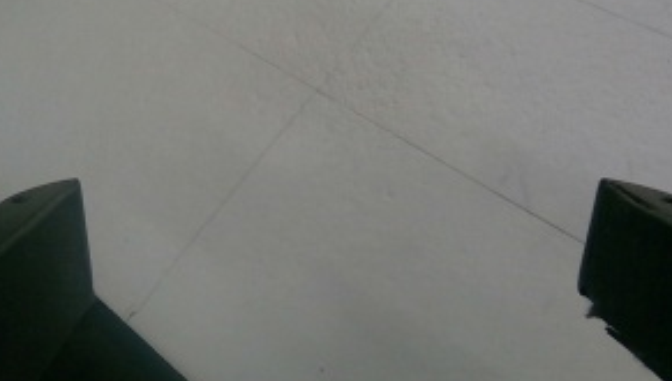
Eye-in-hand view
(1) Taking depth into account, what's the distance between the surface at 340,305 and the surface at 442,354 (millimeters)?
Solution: 34
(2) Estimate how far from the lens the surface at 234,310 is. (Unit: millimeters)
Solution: 165
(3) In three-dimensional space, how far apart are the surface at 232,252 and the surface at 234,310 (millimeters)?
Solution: 20
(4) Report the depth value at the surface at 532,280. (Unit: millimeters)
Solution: 166
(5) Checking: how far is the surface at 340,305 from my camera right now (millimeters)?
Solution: 165
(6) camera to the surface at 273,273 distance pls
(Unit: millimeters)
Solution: 169
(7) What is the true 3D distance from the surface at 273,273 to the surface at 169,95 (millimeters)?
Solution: 85
